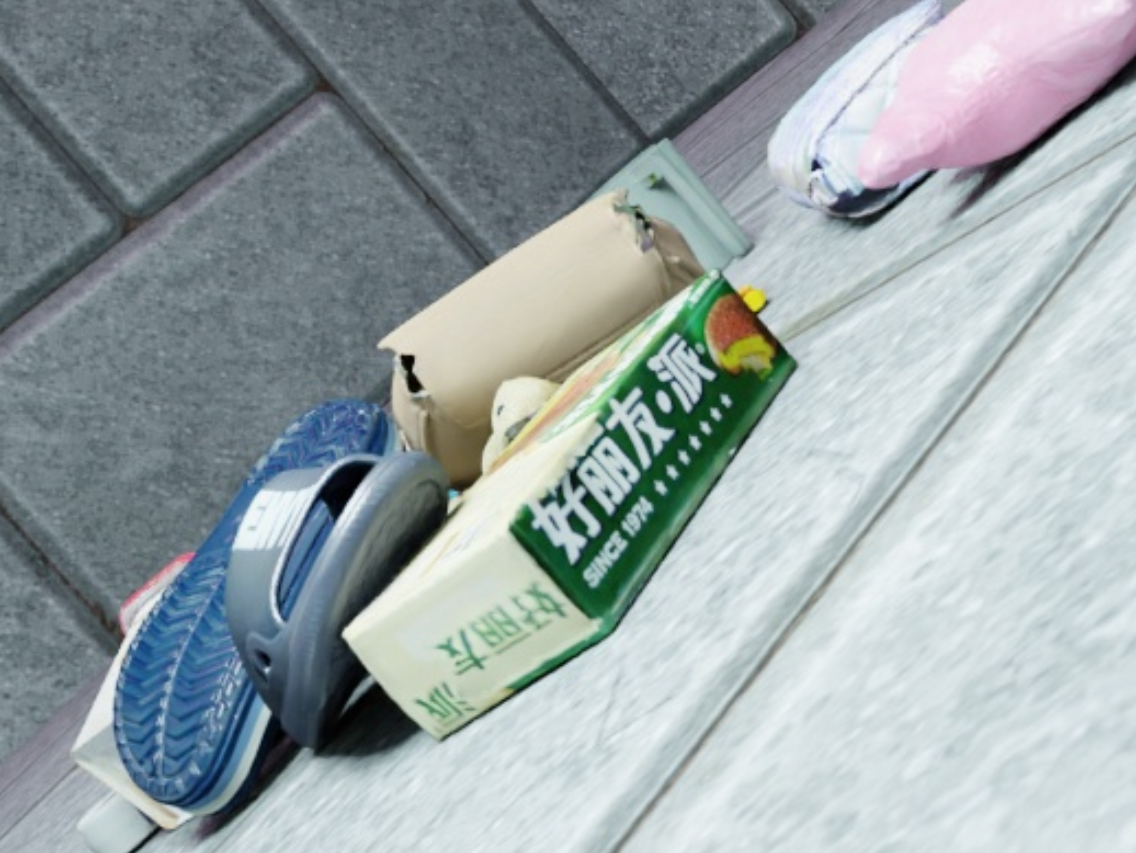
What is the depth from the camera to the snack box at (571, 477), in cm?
88.1
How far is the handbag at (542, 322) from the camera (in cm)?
117.4
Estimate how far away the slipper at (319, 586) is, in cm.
94.0
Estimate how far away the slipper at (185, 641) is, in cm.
111.0
